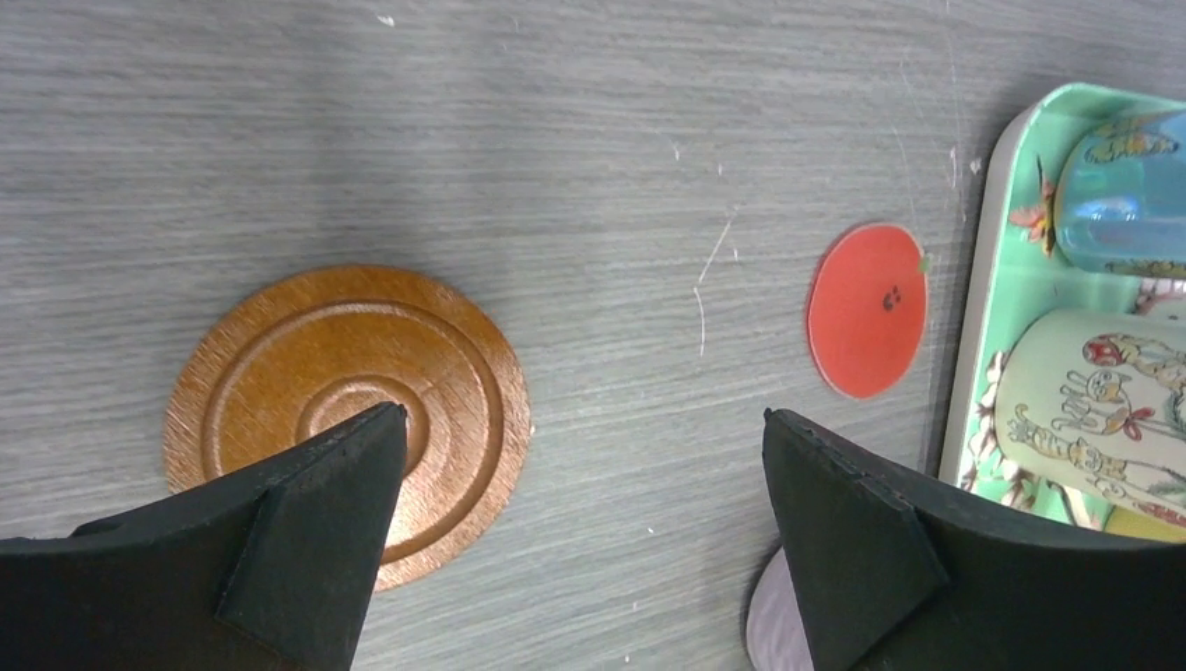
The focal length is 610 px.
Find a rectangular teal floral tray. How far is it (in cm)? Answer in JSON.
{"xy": [1027, 283], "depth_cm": 33.5}
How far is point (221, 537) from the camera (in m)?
0.07
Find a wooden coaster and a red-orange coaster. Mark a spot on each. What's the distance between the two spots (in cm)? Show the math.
Wooden coaster: pixel (355, 336), depth ≈ 18.6 cm
Red-orange coaster: pixel (866, 301), depth ≈ 28.9 cm
Offset across the image ≈ 20.5 cm
Depth offset = 28.9 − 18.6 = 10.3 cm
Distance = √(offset across the image² + depth offset²) = √(20.5² + 10.3²) = 22.9 cm
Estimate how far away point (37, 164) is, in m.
0.15
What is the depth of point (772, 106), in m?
0.24
